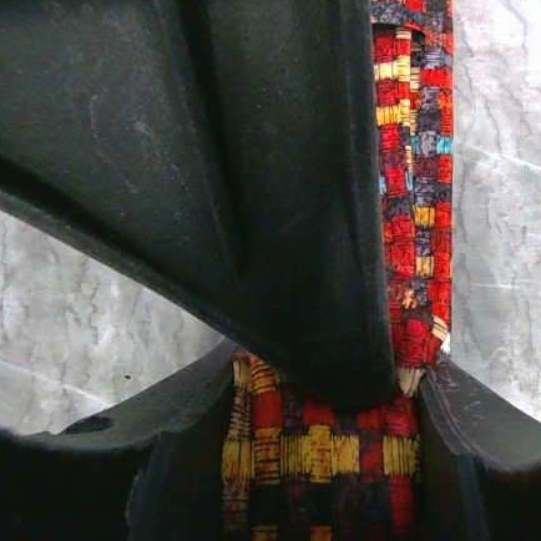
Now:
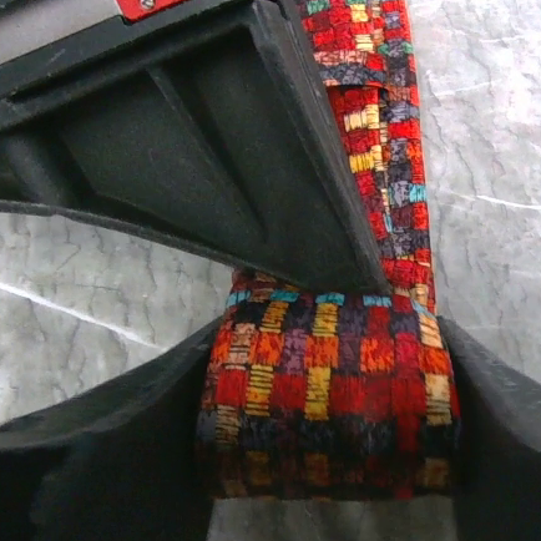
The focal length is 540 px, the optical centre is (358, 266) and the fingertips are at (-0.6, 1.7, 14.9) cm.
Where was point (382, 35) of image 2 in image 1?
out of view
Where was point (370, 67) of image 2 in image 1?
[410, 8]
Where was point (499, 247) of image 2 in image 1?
[518, 208]
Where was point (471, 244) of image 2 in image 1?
[492, 203]
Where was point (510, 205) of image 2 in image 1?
[533, 167]
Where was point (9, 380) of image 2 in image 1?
[19, 299]
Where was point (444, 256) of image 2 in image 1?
[465, 212]
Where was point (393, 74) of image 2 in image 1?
[431, 17]
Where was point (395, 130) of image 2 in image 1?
[428, 77]
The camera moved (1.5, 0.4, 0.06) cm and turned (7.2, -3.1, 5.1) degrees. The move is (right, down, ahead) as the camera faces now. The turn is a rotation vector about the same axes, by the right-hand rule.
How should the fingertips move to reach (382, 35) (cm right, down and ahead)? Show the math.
In image 1: out of view, so can't triangulate
Estimated depth: about 18.1 cm
Right of the camera = (x - centre x) * depth / focal length = (382 - 358) * 18.1 / 540 = 0.8 cm
Down from the camera = (y - centre y) * depth / focal length = (35 - 266) * 18.1 / 540 = -7.7 cm
From the fingertips = (right, down, depth) - fingertips = (0.8, -7.7, 18.1) - (-0.6, 1.7, 14.9) = (1.4, -9.4, 3.2) cm
Would the fingertips close on that exact spot? no
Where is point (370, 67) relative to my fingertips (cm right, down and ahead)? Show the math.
In image 1: (410, 8)
Lens distortion: small
Without the rotation = (410, 8) rotated by (-7.2, 3.1, -5.1) degrees = (417, 81)
Shift in x = 417 - 370 = 47 px
Pixels from centre = 417 - 358 = 59 px
Depth = (focal length * move right - pixels from centre * move ahead) / shift = (540 * 1.5 - 59 * 0.06) / 47 = (810 - 3.54) / 47 = 806.46 / 47 = 17.2 cm
Right of the camera = (x - centre x) * depth / focal length = (370 - 358) * 17.2 / 540 = 0.4 cm
Down from the camera = (y - centre y) * depth / focal length = (67 - 266) * 17.2 / 540 = -6.3 cm
From the fingertips = (right, down, depth) - fingertips = (0.4, -6.3, 17.2) - (-0.6, 1.7, 14.9) = (1.0, -8.0, 2.3) cm
Would the fingertips close on that exact spot? no
